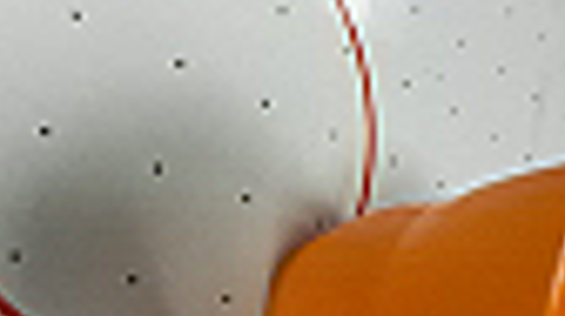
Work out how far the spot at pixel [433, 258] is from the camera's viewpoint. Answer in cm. 11.0 centimeters.
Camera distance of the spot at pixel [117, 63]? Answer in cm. 13.3 centimeters.
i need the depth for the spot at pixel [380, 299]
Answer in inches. 4.6 inches.
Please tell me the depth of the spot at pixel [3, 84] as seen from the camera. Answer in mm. 118 millimeters.
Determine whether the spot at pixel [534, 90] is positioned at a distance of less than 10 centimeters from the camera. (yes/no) No.
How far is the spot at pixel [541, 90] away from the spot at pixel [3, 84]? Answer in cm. 20.4 centimeters.
